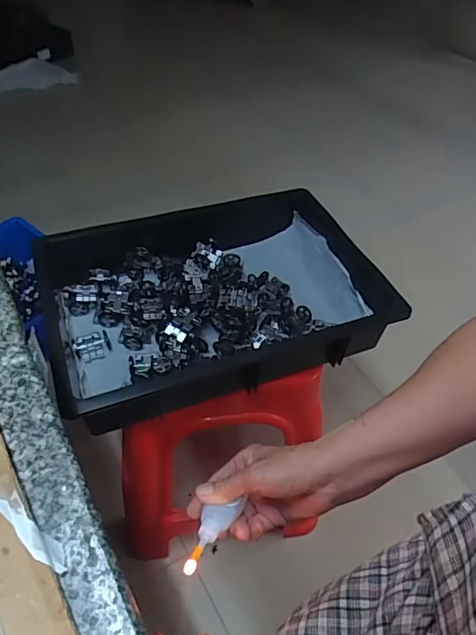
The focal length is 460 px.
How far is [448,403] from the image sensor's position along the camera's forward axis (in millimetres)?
372

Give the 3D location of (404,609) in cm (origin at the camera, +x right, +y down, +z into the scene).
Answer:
(10.3, 18.1, 28.8)

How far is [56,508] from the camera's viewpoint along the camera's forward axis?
10.48 inches

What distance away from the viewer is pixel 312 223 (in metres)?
0.76

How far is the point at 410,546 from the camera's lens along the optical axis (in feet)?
1.09

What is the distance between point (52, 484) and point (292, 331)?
43.1 cm

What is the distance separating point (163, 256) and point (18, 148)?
164.6 centimetres

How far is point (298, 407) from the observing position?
66.8 centimetres

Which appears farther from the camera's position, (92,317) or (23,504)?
(92,317)

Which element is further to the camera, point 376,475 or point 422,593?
point 376,475

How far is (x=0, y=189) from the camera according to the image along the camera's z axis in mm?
2019

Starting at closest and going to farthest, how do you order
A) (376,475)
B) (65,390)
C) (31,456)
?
(31,456) → (376,475) → (65,390)

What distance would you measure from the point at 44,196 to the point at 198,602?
73.17 inches

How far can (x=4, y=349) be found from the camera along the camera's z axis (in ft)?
1.11

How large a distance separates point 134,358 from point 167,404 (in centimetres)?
10.6

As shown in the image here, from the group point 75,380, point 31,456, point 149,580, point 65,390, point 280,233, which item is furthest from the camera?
point 149,580

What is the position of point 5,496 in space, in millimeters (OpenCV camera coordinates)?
(-130, 100, 259)

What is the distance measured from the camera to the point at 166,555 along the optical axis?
88.6 cm

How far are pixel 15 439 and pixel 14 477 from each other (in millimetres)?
32

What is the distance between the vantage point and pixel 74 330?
0.66 m

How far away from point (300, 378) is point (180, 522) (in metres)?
0.38

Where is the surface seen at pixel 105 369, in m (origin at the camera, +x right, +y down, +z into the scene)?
(-0.177, 0.069, 0.625)
